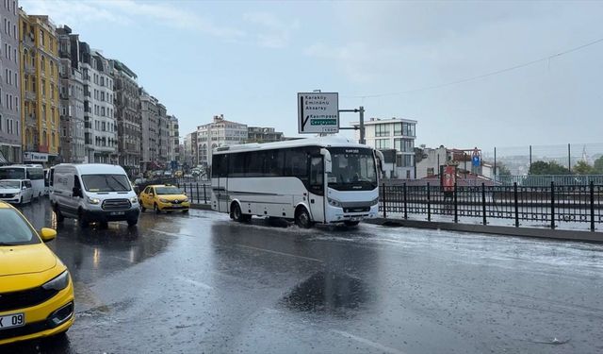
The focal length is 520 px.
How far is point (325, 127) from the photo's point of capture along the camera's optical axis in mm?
29516

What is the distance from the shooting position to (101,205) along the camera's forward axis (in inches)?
704

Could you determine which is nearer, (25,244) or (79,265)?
(25,244)

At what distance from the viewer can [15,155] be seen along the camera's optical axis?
197ft

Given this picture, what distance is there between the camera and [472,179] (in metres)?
33.0

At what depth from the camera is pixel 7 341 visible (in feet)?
16.3

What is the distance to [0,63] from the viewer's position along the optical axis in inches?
2168

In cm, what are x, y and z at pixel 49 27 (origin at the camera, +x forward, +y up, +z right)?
(7181, 2065, -3496)

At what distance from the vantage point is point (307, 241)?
14.4 meters

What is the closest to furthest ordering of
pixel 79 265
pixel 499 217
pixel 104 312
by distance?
pixel 104 312 < pixel 79 265 < pixel 499 217

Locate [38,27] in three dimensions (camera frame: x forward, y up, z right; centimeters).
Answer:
(6719, 1932, -3417)

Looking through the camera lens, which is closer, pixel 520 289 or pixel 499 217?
pixel 520 289

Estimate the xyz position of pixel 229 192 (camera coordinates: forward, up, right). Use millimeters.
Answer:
(22031, -641, -3067)

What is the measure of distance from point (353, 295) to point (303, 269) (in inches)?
92.0

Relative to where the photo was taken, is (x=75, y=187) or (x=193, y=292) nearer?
(x=193, y=292)

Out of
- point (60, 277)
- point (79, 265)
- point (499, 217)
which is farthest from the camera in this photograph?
point (499, 217)

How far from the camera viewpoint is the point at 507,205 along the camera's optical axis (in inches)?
664

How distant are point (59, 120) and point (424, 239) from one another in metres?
76.2

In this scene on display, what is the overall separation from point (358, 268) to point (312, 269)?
898mm

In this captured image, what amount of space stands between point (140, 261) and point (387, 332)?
6875 millimetres

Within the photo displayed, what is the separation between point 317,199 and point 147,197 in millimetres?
15113

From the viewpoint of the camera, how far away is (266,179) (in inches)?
770

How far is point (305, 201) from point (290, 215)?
1.10 meters
